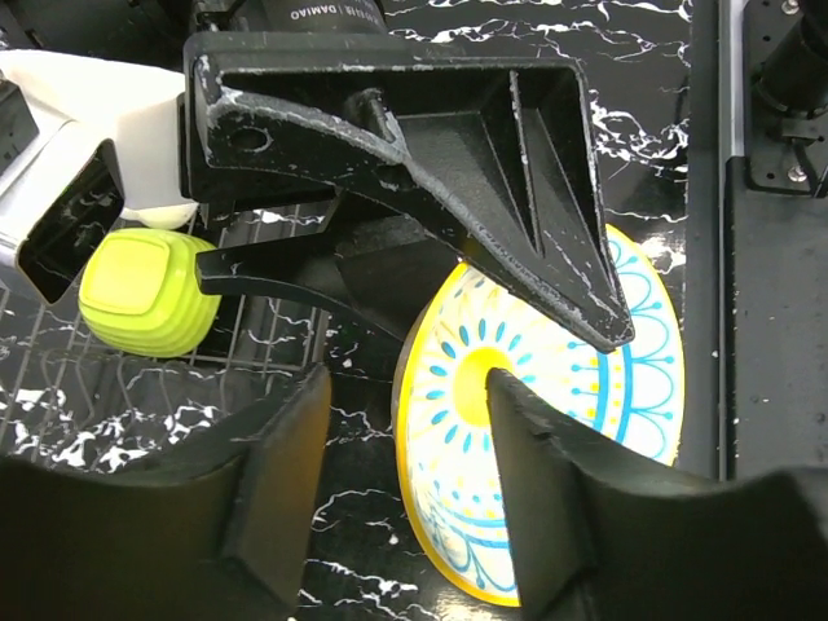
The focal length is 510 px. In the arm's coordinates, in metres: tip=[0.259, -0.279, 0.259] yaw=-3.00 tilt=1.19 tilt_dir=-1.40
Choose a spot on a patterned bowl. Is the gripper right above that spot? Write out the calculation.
Patterned bowl: pixel (475, 329)
Where the gripper would land: (441, 443)
Gap right in the image ≈ 0.020 m
Gap up in the image ≈ 0.019 m
Image right, in the arm's axes = (cos(yaw), sin(yaw)) = (cos(-3.00), sin(-3.00)) = (-0.990, -0.141)
Image up, in the arm's axes = (-sin(yaw), cos(yaw)) = (0.141, -0.990)
Move = gap right × image right + gap up × image up = 0.020 × (-0.990, -0.141) + 0.019 × (0.141, -0.990) = (-0.017, -0.022) m
New position = tip + move = (0.259, -0.279) + (-0.017, -0.022) = (0.242, -0.301) m
Length of the move = √((-0.017)² + (-0.022)²) = 0.028 m
Lined up (within 0.02 m)? 0.028 ≥ 0.02, so no
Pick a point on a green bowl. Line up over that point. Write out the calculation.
Green bowl: pixel (142, 303)
Where the gripper would land: (441, 443)
Gap right in the image ≈ -0.208 m
Gap up in the image ≈ 0.091 m
Image right, in the arm's axes = (cos(yaw), sin(yaw)) = (cos(-3.00), sin(-3.00)) = (-0.990, -0.141)
Image up, in the arm's axes = (-sin(yaw), cos(yaw)) = (0.141, -0.990)
Move = gap right × image right + gap up × image up = -0.208 × (-0.990, -0.141) + 0.091 × (0.141, -0.990) = (0.219, -0.061) m
New position = tip + move = (0.259, -0.279) + (0.219, -0.061) = (0.478, -0.340) m
Length of the move = √(0.219² + (-0.061)²) = 0.227 m
Lined up already (within 0.02 m)? 0.227 ≥ 0.02, so no
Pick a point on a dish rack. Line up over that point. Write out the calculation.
Dish rack: pixel (84, 406)
Where the gripper would land: (441, 443)
Gap right in the image ≈ -0.293 m
Gap up in the image ≈ 0.029 m
Image right, in the arm's axes = (cos(yaw), sin(yaw)) = (cos(-3.00), sin(-3.00)) = (-0.990, -0.141)
Image up, in the arm's axes = (-sin(yaw), cos(yaw)) = (0.141, -0.990)
Move = gap right × image right + gap up × image up = -0.293 × (-0.990, -0.141) + 0.029 × (0.141, -0.990) = (0.294, 0.013) m
New position = tip + move = (0.259, -0.279) + (0.294, 0.013) = (0.553, -0.266) m
Length of the move = √(0.294² + 0.013²) = 0.294 m
Lined up already (within 0.02 m)? 0.294 ≥ 0.02, so no
